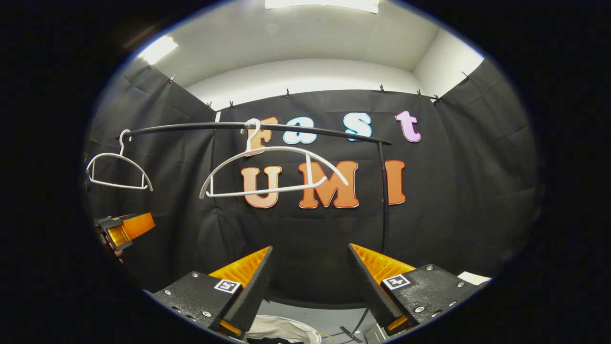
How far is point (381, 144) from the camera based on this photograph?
444 millimetres

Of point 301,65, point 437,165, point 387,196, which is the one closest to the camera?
point 387,196

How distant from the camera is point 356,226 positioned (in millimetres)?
797

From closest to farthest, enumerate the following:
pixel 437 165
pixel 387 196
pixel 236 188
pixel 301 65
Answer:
pixel 387 196 → pixel 437 165 → pixel 236 188 → pixel 301 65

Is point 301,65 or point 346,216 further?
point 301,65

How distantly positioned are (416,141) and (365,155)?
38.0cm

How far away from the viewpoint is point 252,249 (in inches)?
36.47

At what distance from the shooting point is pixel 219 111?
4.026ft

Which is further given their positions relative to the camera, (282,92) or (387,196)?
(282,92)

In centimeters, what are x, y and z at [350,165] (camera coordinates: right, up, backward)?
(25.7, 6.7, -87.7)

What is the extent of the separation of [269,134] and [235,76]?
1634mm

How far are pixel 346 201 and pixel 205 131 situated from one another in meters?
1.26

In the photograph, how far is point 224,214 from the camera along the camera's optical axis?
103.8 centimetres

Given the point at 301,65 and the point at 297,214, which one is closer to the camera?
the point at 297,214

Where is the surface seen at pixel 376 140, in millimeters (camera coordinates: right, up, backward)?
(222, 126, -441)

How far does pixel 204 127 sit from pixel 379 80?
6.582 feet

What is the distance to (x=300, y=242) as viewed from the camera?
849mm

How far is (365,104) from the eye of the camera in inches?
35.70

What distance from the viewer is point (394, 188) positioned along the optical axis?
78.2 cm

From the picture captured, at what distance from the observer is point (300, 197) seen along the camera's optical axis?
35.75 inches

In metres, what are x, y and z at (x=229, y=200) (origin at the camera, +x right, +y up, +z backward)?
(-0.590, -0.220, -1.049)

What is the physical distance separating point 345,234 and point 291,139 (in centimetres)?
76.9

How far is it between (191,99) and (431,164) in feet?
6.13
